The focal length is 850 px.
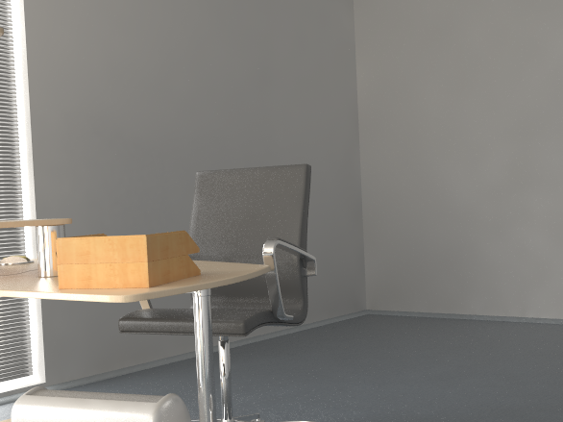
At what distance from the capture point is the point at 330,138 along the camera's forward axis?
20.9 ft

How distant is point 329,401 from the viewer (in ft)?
12.6

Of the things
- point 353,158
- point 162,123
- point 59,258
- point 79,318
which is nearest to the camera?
point 59,258

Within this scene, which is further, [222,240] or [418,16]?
[418,16]

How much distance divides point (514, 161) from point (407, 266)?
1.13 metres

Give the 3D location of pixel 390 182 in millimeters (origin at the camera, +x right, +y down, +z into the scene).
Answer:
(829, -218, 6553)

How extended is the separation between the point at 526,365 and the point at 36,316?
99.8 inches

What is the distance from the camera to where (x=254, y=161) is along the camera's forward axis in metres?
5.65

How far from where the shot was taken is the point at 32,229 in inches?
168

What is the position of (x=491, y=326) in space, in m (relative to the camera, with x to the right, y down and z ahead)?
(1.42, 0.78, 5.81)

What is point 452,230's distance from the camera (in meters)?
6.26

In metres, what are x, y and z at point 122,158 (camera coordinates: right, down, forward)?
(-0.88, -0.29, 4.71)

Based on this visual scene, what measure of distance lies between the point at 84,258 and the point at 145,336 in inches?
118

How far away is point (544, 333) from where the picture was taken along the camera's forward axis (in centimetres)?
545

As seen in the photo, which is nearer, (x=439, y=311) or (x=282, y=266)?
(x=282, y=266)

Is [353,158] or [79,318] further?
[353,158]

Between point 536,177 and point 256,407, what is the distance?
9.87 feet

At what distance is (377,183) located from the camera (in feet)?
21.7

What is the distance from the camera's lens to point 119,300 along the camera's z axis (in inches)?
67.5

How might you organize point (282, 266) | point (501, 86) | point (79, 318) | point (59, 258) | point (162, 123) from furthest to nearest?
1. point (501, 86)
2. point (162, 123)
3. point (79, 318)
4. point (282, 266)
5. point (59, 258)

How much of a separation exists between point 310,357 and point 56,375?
57.8 inches

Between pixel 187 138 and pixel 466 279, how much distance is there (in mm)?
2367

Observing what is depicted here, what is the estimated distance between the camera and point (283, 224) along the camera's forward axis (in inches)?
126
